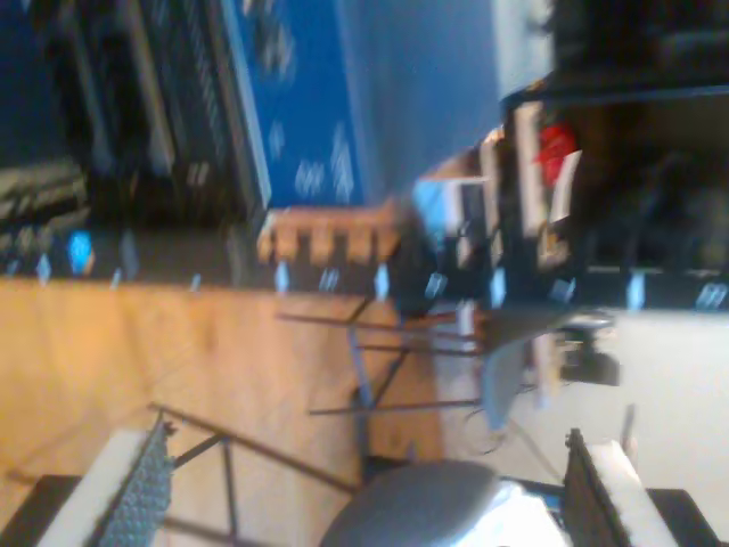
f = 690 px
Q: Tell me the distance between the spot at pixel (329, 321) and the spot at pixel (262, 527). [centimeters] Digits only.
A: 68
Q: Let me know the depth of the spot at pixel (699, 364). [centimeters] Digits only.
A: 250
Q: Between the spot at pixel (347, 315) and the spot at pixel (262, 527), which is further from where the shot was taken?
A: spot at pixel (347, 315)
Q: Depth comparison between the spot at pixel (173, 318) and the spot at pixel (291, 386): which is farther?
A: spot at pixel (291, 386)
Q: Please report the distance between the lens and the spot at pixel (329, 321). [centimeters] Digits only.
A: 239
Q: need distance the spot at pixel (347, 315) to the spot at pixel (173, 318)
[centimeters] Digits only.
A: 81
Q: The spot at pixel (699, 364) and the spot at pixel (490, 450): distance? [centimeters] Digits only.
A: 95
